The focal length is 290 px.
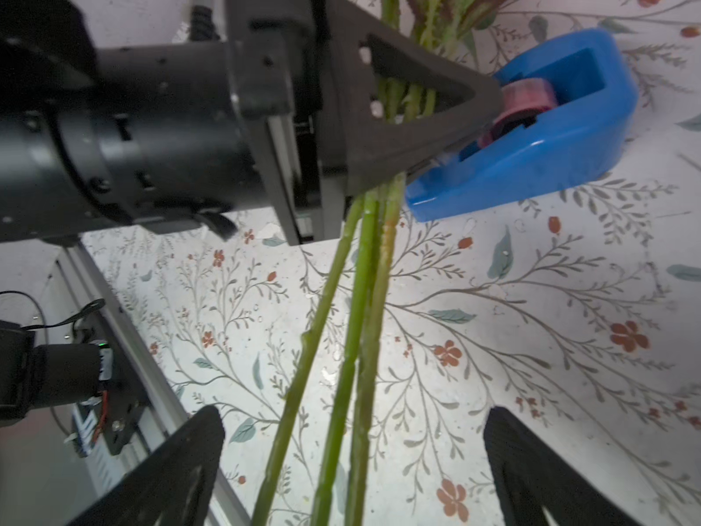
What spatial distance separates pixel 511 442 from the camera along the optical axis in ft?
0.270

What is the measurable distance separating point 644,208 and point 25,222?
10.20 inches

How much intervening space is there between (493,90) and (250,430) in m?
0.277

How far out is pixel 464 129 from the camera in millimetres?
112

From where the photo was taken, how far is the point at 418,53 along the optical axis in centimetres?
11.3

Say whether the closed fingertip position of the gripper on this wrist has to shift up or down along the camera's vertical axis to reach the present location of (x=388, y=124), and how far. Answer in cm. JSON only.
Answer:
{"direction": "up", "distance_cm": 9.2}

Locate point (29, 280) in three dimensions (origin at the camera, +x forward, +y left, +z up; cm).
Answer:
(54.3, 58.6, -3.0)

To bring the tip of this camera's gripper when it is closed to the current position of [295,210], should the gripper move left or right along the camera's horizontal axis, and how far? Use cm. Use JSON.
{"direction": "left", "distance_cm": 2.4}

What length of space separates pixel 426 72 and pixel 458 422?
17.3 centimetres

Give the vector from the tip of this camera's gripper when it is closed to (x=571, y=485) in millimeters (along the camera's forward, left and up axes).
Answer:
(-32, -46, 4)

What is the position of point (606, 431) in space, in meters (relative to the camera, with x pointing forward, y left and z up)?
(0.143, -0.124, -0.076)

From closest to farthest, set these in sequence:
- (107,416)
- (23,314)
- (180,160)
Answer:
(180,160) < (107,416) < (23,314)

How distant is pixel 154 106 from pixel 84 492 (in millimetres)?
474

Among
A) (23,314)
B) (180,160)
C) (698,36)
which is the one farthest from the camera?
(23,314)

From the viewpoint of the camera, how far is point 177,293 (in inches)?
13.42

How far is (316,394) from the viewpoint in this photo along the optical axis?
0.226 meters

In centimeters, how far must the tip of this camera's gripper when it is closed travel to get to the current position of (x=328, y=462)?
1.7

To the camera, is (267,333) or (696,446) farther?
(267,333)

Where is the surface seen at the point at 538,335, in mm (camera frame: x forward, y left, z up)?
(163, -105, -38)

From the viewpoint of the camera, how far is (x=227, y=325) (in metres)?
0.290

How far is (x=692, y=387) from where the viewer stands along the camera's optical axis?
131 millimetres

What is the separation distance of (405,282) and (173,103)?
0.531 ft

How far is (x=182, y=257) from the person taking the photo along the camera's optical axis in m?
0.352

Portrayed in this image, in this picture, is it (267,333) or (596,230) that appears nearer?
(596,230)

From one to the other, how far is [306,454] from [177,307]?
0.712 feet

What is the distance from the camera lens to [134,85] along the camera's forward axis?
8.4 centimetres

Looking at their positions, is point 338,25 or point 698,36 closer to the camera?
point 338,25
